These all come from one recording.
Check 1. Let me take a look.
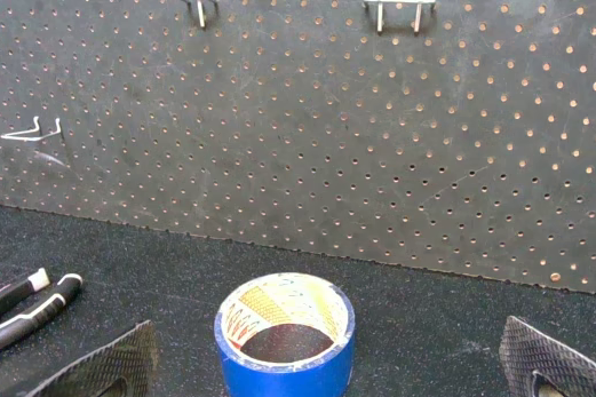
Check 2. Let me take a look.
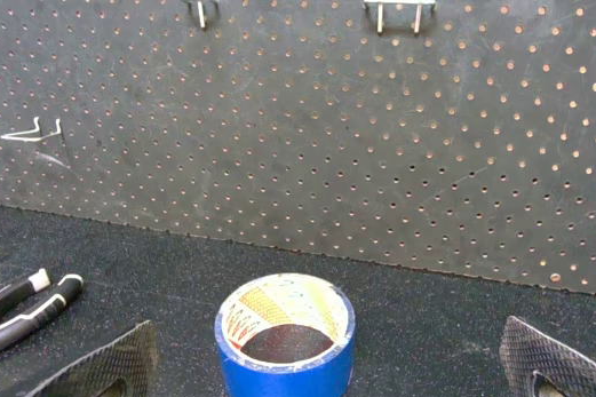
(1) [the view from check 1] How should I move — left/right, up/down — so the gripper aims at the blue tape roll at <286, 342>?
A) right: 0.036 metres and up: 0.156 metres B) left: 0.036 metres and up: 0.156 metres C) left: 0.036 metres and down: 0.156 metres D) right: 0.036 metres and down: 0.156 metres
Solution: C
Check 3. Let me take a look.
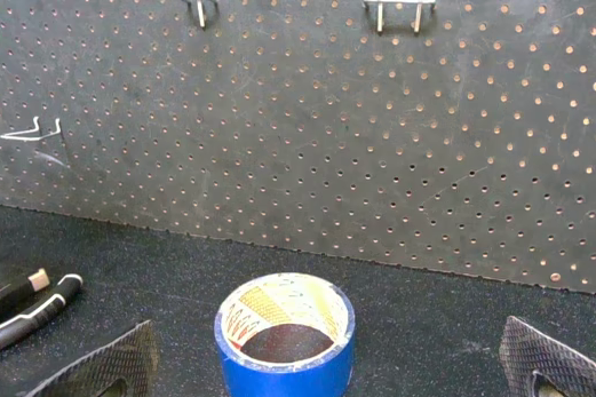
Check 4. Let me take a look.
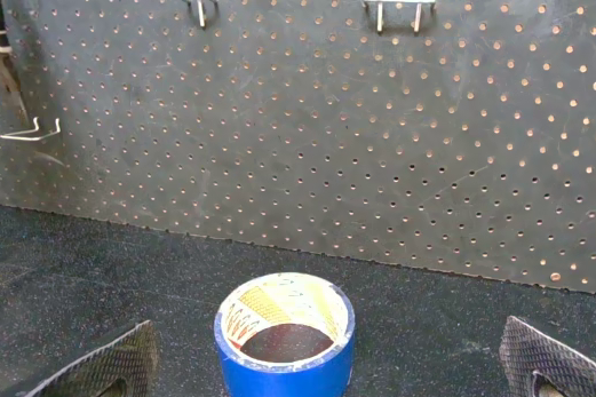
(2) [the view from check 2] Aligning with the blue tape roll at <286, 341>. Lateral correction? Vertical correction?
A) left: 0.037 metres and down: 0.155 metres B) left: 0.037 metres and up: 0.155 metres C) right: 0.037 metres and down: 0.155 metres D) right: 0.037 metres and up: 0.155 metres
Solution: A
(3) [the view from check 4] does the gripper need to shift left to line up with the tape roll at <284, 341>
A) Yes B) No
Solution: A
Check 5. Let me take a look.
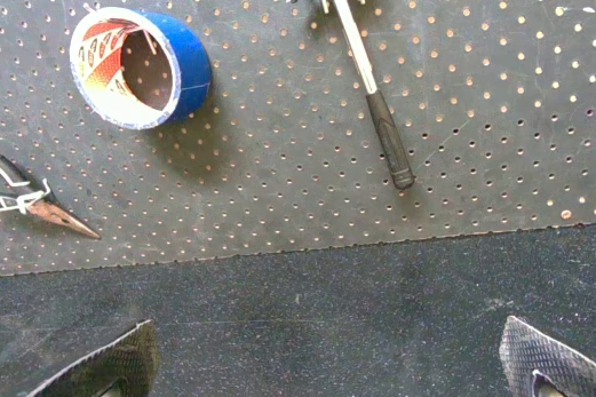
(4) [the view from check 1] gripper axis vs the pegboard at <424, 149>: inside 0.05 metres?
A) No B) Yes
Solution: A
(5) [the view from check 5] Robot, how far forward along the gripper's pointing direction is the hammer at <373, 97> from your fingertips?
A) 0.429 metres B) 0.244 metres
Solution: B
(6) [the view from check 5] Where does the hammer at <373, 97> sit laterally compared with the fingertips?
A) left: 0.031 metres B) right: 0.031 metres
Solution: B
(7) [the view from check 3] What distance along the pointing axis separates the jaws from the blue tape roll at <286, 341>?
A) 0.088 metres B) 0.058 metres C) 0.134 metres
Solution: C
